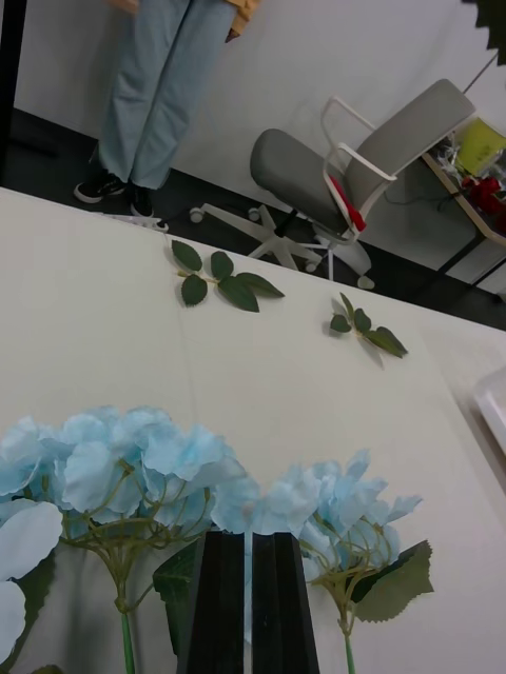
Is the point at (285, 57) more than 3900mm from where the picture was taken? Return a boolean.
False
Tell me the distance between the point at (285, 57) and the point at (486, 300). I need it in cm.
258.6cm.
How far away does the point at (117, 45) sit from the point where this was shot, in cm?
155.4cm.
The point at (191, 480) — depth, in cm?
24.2cm.
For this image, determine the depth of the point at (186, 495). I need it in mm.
247mm.
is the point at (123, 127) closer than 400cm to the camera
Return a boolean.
True
